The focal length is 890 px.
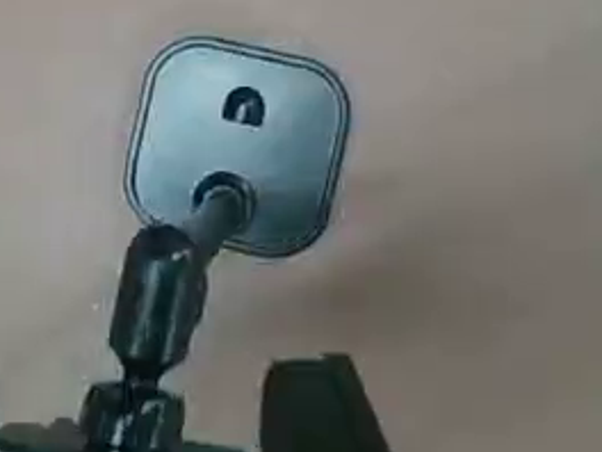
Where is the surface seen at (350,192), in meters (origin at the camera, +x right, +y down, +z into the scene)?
(0.028, -0.021, 0.546)

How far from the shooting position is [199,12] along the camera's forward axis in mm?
535

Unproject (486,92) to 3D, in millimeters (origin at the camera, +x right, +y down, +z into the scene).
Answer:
(111, -82, 545)

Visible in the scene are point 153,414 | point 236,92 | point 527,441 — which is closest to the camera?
point 153,414

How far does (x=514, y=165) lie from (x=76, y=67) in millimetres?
274

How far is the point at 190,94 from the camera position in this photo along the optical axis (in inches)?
20.52

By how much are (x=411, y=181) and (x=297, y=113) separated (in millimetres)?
82

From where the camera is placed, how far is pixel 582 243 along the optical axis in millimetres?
553

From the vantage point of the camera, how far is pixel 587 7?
543 mm

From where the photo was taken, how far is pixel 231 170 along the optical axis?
1.725 ft

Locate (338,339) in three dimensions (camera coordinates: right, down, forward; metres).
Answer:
(0.021, 0.066, 0.553)

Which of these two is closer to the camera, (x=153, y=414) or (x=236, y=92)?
(x=153, y=414)

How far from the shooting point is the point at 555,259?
0.554 meters

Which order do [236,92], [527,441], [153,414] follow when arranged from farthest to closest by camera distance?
[527,441] > [236,92] > [153,414]

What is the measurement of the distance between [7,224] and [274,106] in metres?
0.183

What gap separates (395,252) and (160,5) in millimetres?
209

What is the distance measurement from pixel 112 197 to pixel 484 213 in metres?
0.226

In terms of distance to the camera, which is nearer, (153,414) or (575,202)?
(153,414)

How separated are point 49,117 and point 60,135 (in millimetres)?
14

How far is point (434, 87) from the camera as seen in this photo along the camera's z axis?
54.3 centimetres

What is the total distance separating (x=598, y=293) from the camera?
55.6 cm

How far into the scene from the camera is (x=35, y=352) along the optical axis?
0.547 meters
